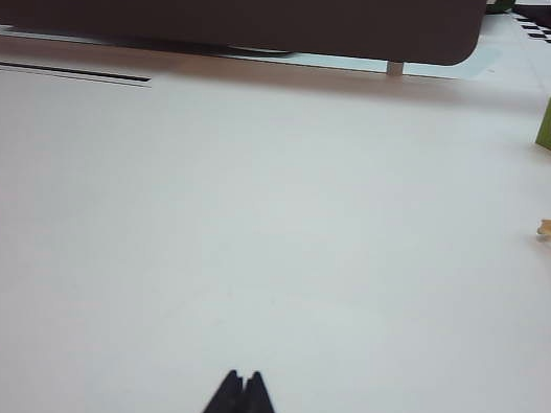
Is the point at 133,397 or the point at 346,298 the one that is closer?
the point at 133,397

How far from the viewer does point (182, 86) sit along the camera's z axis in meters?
0.64

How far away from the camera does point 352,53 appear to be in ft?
2.23

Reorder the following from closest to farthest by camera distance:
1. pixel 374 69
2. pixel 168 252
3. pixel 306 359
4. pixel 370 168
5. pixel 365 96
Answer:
1. pixel 306 359
2. pixel 168 252
3. pixel 370 168
4. pixel 365 96
5. pixel 374 69

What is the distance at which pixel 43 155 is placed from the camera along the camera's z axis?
472mm

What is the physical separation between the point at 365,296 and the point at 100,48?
65.4 cm

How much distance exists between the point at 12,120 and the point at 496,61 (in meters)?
0.69

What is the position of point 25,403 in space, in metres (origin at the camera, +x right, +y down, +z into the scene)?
(-0.127, 0.100, 0.246)

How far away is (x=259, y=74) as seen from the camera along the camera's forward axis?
0.68 metres

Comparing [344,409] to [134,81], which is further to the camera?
[134,81]

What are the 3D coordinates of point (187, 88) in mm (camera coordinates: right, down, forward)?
(-115, -156, 632)

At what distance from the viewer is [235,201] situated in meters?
0.41

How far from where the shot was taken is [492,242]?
0.36m

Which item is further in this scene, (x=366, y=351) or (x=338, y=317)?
(x=338, y=317)

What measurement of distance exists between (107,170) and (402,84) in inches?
16.23

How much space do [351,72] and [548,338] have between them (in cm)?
49.9

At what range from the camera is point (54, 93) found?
608 millimetres

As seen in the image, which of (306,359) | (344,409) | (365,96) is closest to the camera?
(344,409)

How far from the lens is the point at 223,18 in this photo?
0.70 metres

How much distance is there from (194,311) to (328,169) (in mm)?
209

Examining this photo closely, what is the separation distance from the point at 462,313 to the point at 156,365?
188 millimetres

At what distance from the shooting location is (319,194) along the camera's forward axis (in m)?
0.41

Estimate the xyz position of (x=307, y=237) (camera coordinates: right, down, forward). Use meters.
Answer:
(0.025, 0.024, 0.361)
